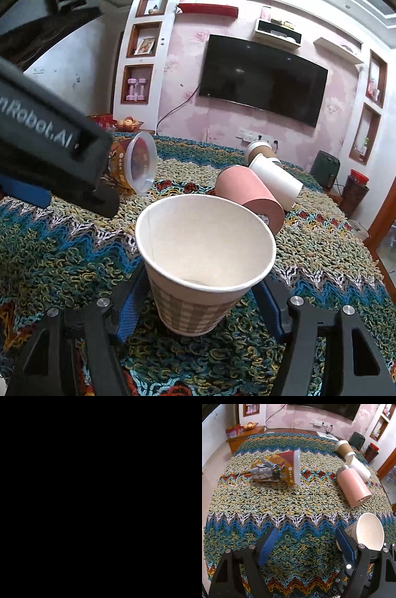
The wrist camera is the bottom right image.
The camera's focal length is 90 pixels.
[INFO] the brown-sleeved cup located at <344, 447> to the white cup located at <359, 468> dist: 14 centimeters
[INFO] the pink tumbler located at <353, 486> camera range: 19 centimeters
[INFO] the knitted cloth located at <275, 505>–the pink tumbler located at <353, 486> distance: 18 centimeters
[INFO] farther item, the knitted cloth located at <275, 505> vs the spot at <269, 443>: The spot at <269, 443>
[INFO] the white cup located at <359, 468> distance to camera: 23 centimeters
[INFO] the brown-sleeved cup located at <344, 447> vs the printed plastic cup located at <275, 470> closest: The printed plastic cup
